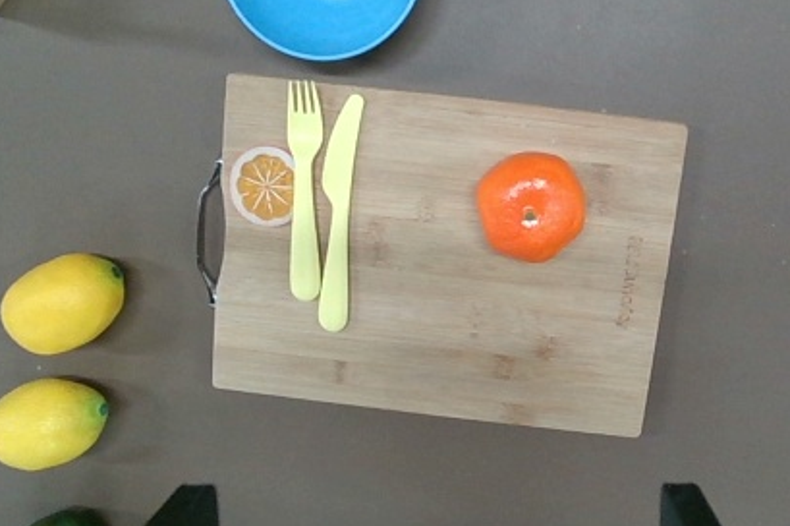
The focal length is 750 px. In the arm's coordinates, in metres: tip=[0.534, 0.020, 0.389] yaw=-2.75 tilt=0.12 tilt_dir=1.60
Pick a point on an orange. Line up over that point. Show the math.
Orange: pixel (532, 198)
Going straight down, the gripper lands at: (494, 212)
Offset right in the picture: about 0.024 m
Offset up in the picture: about 0.009 m
Picture right, in the arm's axes = (cos(yaw), sin(yaw)) = (cos(-2.75), sin(-2.75)) = (-0.924, -0.382)
Picture up, in the arm's axes = (-sin(yaw), cos(yaw)) = (0.382, -0.924)
Move = offset right * picture right + offset up * picture up = 0.024 * (-0.924, -0.382) + 0.009 * (0.382, -0.924) = (-0.019, -0.017) m
Goal = tip + move = (0.534, 0.020) + (-0.019, -0.017) = (0.515, 0.003) m
Distance to move = sqrt((-0.019)^2 + (-0.017)^2) = 0.025 m
Lined up before the move (within 0.02 m)? 0.025 >= 0.02, so no
